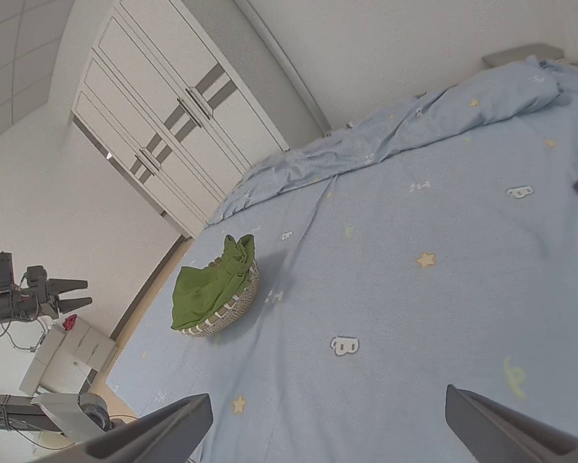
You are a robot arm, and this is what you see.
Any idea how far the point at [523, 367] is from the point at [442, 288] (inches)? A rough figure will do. 6
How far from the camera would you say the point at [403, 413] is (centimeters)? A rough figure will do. 24
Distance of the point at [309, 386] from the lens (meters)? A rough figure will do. 0.35
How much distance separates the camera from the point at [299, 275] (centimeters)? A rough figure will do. 58
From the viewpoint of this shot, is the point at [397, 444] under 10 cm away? No
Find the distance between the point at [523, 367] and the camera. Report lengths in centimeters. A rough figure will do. 18
